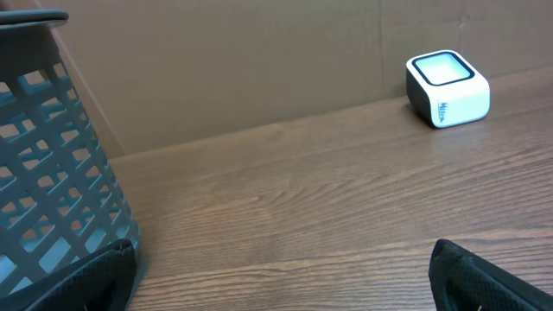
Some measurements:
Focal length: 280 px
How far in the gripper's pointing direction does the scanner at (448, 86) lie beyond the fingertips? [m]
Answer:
About 0.355 metres.
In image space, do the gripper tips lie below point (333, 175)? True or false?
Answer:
True.
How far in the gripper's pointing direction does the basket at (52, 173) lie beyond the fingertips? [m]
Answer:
About 0.125 metres.
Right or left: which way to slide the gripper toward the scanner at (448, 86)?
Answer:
Right.
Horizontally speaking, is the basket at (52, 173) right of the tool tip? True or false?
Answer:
False.
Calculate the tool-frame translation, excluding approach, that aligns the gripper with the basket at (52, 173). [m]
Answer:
0.183 metres to the left, 0.040 metres down.
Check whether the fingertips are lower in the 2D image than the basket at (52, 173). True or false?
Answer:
True.
